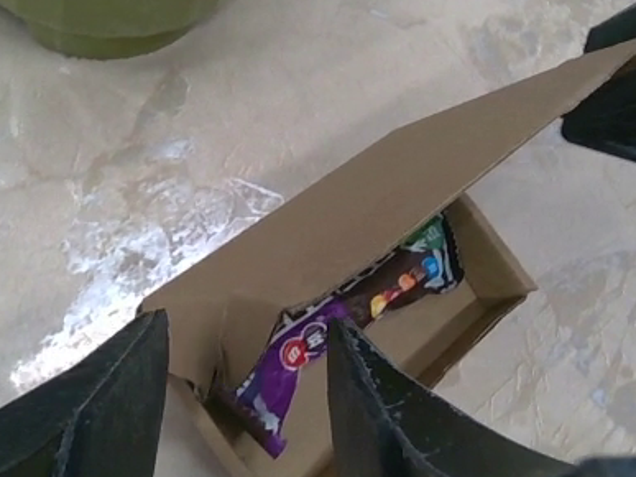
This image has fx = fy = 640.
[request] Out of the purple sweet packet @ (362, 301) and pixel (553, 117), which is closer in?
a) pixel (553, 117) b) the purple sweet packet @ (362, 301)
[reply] a
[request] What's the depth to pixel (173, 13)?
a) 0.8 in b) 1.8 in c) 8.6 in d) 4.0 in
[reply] c
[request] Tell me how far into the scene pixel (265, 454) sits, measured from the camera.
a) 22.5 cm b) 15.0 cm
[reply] a
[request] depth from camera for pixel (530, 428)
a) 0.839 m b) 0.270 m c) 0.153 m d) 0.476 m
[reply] b
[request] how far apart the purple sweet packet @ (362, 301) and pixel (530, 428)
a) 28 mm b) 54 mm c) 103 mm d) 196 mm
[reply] c
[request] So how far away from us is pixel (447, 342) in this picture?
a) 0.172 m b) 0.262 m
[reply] b
